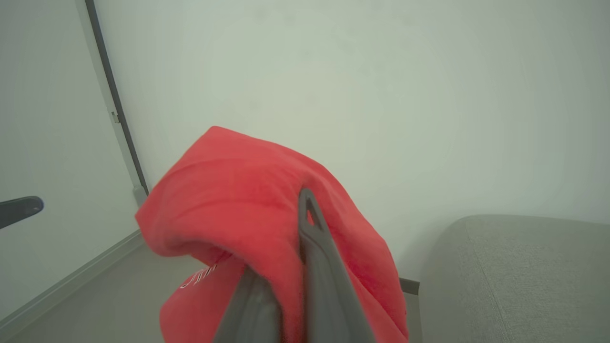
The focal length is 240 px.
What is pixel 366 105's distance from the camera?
0.499 m

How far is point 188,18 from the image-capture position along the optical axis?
557 millimetres

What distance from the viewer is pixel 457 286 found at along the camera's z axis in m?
0.351

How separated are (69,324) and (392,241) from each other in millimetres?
919

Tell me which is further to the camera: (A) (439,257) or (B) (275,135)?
(B) (275,135)

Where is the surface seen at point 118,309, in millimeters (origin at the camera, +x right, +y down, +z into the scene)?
(-545, 348, 647)

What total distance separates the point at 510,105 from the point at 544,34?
4.57 inches

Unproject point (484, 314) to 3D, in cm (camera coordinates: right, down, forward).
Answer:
(22.1, 15.5, 27.9)

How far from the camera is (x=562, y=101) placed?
0.371m

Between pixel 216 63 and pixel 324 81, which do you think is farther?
pixel 216 63

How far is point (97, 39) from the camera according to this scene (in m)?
0.644

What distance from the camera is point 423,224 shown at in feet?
1.848

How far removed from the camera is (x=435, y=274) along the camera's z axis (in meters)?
0.448

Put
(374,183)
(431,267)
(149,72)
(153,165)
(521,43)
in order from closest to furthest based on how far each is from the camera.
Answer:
1. (521,43)
2. (431,267)
3. (374,183)
4. (149,72)
5. (153,165)

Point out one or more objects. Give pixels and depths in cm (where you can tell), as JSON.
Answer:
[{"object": "seat", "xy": [524, 276], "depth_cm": 28.9}, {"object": "cloth", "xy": [238, 200]}]

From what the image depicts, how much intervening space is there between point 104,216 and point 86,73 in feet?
1.447

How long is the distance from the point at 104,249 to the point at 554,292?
3.615 ft

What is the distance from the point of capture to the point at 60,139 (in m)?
0.607
